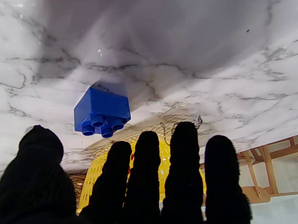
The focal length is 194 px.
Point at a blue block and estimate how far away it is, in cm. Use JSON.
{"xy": [101, 110], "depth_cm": 12.9}
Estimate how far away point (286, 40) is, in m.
0.119
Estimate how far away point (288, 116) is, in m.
0.245
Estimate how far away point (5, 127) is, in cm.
16.3
